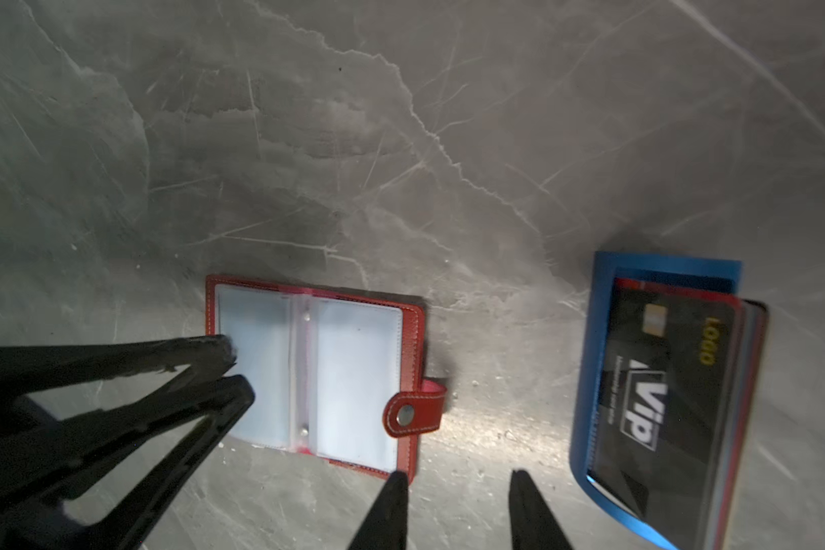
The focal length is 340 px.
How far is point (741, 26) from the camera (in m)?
0.15
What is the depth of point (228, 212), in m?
0.23
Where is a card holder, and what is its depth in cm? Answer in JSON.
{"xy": [330, 350], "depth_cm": 21.1}
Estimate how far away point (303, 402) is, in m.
0.22
